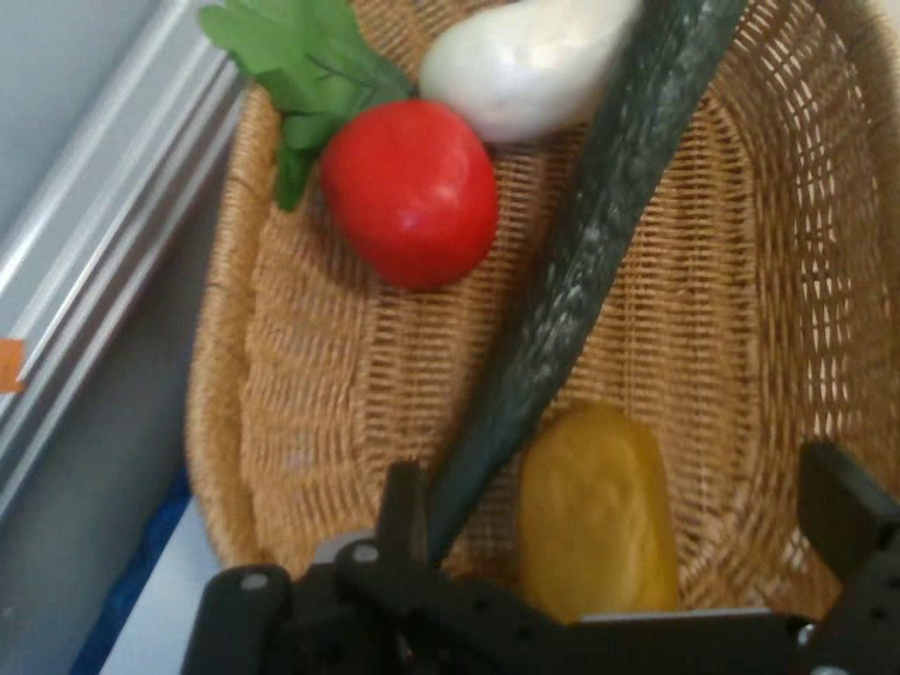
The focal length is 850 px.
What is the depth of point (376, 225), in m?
0.34
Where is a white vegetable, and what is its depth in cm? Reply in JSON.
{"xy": [521, 69], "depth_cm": 36.1}
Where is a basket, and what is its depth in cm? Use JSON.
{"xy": [746, 336], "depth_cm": 36.2}
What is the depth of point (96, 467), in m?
0.44
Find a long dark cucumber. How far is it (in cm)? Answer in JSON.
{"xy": [679, 42], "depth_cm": 33.2}
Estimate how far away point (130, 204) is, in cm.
40.2
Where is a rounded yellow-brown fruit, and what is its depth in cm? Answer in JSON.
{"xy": [595, 521], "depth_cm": 28.6}
